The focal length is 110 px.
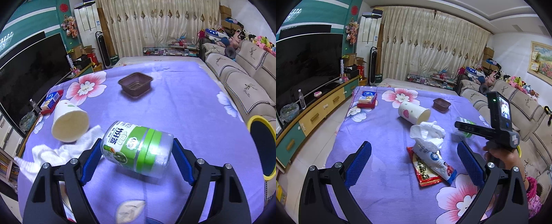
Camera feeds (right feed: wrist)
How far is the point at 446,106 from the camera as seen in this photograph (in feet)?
1.461

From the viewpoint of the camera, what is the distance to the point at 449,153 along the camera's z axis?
258 mm

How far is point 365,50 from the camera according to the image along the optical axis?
1.965 m

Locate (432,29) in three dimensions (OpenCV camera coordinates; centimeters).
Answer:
(52.4, -219.7, 207.6)

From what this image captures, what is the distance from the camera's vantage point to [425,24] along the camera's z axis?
6.609 ft

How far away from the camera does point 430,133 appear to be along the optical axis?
0.750 feet

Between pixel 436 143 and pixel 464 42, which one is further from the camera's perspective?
pixel 464 42

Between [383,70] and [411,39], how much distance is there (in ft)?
3.781

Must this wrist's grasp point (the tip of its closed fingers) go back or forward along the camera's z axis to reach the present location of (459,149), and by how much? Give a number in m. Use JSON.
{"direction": "back", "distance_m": 0.025}

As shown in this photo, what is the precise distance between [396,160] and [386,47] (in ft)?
9.669

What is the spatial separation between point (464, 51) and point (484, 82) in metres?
1.054

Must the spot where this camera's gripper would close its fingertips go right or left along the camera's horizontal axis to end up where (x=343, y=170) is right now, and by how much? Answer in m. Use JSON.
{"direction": "left", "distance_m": 0.053}

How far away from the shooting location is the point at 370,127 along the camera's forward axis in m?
0.290

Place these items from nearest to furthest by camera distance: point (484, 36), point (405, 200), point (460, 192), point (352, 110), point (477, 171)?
point (477, 171)
point (405, 200)
point (460, 192)
point (352, 110)
point (484, 36)

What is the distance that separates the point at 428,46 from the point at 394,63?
1028 millimetres

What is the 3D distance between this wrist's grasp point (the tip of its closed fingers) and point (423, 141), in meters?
0.070

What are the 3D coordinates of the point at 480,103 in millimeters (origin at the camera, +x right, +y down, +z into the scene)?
(1109, -169, 1460)

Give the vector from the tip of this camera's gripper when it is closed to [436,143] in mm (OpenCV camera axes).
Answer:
(51, 29, 86)

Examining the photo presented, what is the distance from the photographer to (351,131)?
259mm

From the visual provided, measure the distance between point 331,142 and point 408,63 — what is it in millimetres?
2592

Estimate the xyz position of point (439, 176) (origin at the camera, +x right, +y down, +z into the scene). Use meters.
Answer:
(0.057, 0.135, 0.192)

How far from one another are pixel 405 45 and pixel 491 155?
290.8 cm

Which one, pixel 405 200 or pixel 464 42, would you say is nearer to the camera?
pixel 405 200

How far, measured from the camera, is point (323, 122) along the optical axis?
1.140 m

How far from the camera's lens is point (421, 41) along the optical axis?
2326 mm

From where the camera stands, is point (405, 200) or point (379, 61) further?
point (379, 61)

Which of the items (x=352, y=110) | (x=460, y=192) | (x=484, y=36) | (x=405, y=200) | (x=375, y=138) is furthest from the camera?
(x=484, y=36)
